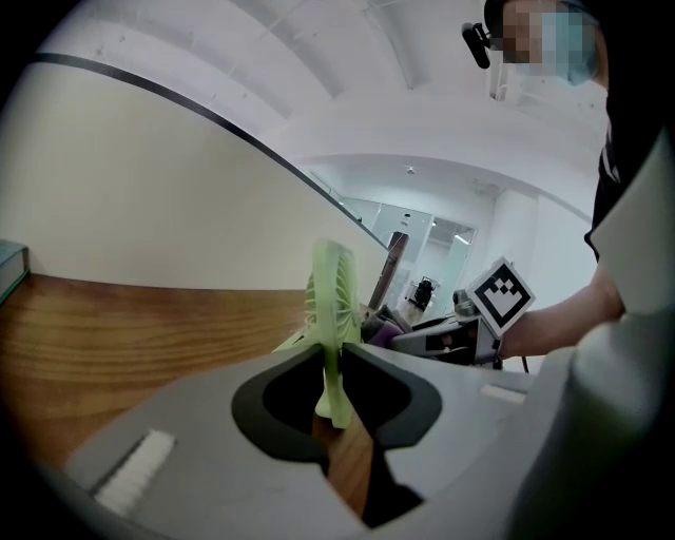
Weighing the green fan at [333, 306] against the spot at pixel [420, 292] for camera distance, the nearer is the green fan at [333, 306].
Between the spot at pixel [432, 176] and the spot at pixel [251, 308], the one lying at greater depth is the spot at pixel [432, 176].
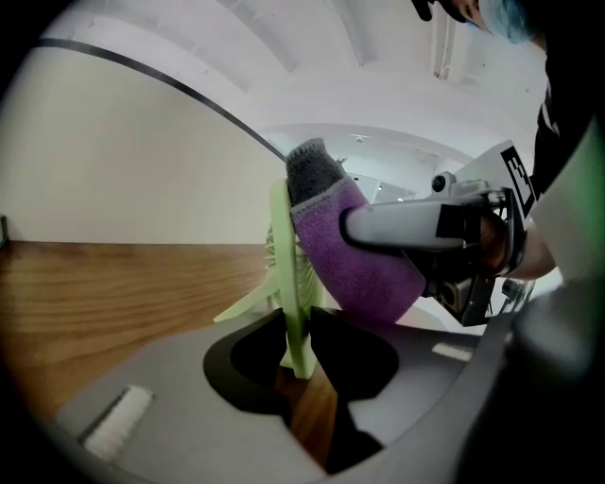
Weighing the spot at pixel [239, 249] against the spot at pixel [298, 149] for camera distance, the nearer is the spot at pixel [298, 149].
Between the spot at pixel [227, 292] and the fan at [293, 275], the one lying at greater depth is the spot at pixel [227, 292].
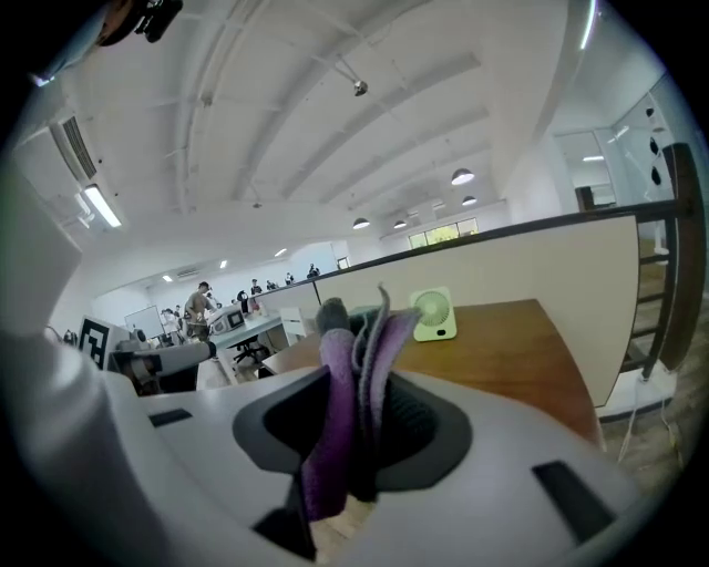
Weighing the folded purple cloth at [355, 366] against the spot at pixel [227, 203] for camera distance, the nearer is the folded purple cloth at [355, 366].
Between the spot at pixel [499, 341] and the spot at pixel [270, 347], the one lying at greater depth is the spot at pixel [270, 347].
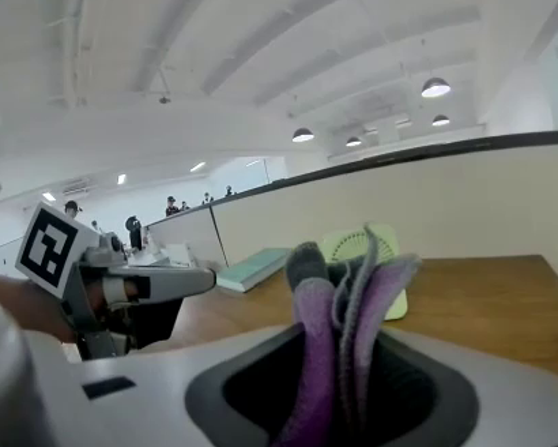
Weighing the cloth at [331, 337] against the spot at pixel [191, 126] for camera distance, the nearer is the cloth at [331, 337].
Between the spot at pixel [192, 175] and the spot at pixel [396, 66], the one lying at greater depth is the spot at pixel [192, 175].
